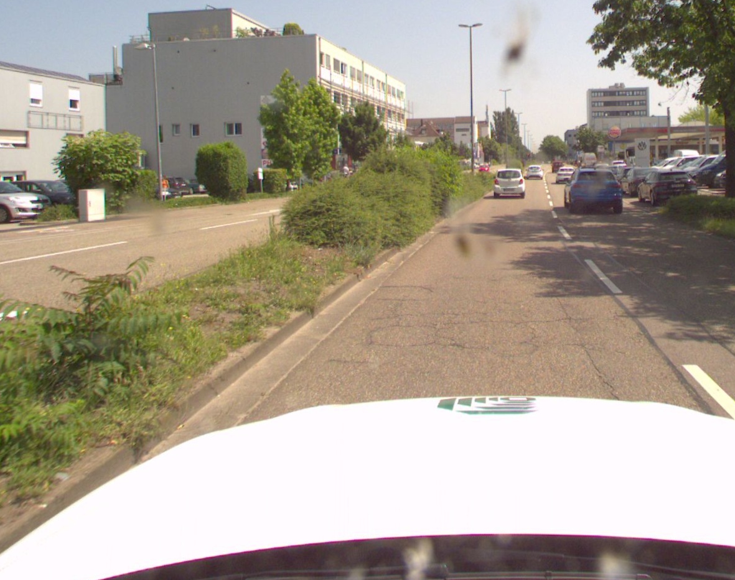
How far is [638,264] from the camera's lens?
956cm

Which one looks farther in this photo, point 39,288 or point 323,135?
point 323,135

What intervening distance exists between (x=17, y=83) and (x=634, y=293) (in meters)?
47.6

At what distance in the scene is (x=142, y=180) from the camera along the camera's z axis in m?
24.7

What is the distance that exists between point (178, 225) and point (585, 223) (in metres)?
12.3

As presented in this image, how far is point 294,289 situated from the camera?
719 cm

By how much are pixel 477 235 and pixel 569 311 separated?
801cm

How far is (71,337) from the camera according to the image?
406 centimetres

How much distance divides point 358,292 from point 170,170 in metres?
59.7

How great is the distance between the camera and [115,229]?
753 inches

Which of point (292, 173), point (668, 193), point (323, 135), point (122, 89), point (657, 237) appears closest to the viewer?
point (657, 237)

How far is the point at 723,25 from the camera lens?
13475 millimetres

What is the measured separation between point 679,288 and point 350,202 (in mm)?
5536

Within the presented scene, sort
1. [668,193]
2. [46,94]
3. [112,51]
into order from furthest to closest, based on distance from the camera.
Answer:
[112,51] → [46,94] → [668,193]

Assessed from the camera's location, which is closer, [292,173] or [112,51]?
[292,173]

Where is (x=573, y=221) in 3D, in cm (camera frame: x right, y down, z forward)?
(632, -197, 1767)

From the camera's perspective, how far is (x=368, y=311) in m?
7.05

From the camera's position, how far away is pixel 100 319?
4.29 m

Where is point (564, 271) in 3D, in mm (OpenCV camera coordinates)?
(3059, -246, 9100)

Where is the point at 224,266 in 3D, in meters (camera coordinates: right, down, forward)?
(-1.72, -0.33, 8.14)

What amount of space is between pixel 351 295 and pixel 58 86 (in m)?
47.6

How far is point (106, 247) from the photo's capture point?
1313cm
